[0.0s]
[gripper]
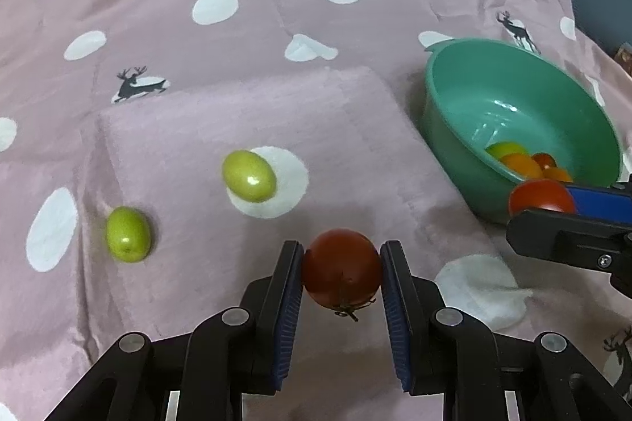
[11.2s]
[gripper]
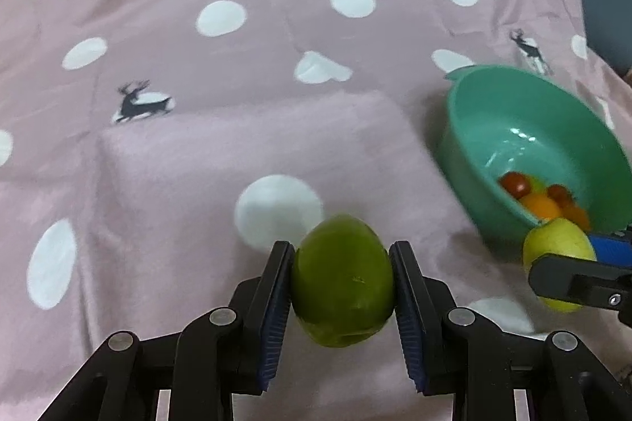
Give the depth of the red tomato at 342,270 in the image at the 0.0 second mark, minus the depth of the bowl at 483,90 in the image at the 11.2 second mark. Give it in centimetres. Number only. -22.3
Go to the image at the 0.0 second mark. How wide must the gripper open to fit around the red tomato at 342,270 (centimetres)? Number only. 2.7
